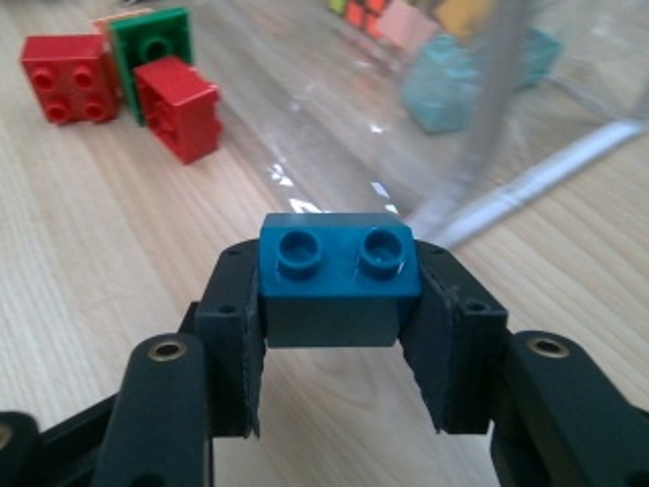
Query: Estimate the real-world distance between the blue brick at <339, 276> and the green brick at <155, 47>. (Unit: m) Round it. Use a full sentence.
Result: The blue brick at <339, 276> and the green brick at <155, 47> sit about 0.15 m from each other.
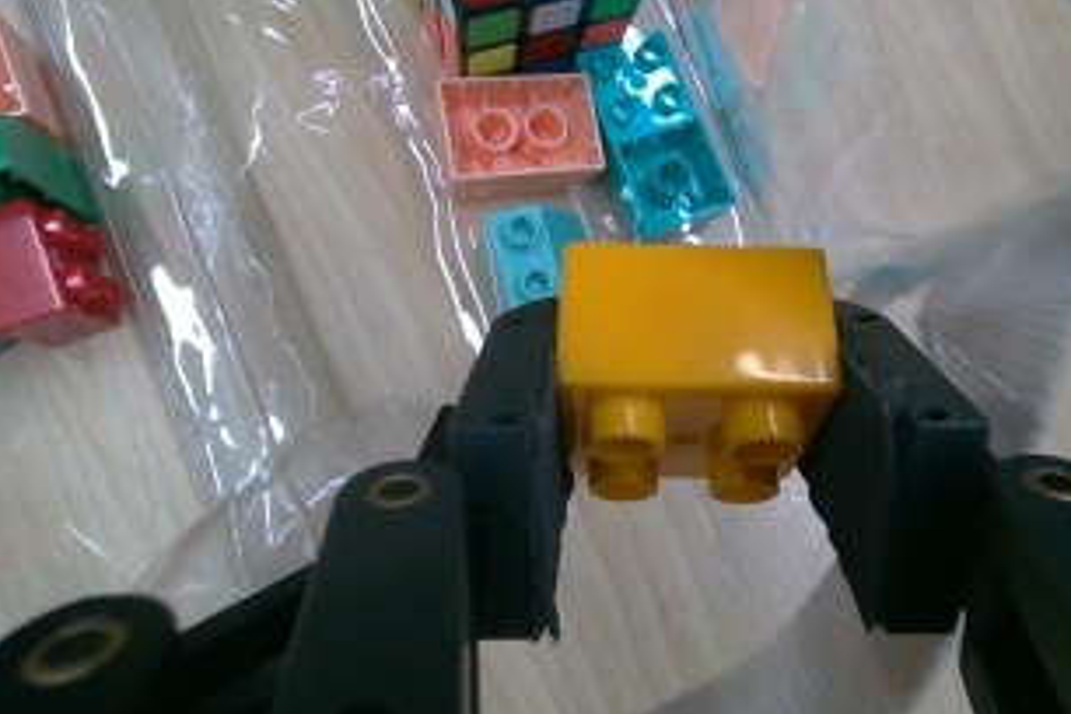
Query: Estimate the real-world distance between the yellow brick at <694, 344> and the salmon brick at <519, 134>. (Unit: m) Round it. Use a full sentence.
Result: The yellow brick at <694, 344> and the salmon brick at <519, 134> sit about 0.16 m from each other.
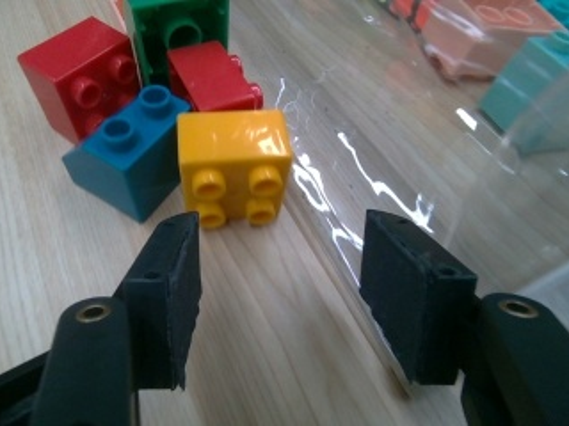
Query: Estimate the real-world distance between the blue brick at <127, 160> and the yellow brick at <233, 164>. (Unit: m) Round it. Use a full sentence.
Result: The blue brick at <127, 160> and the yellow brick at <233, 164> sit about 0.03 m from each other.
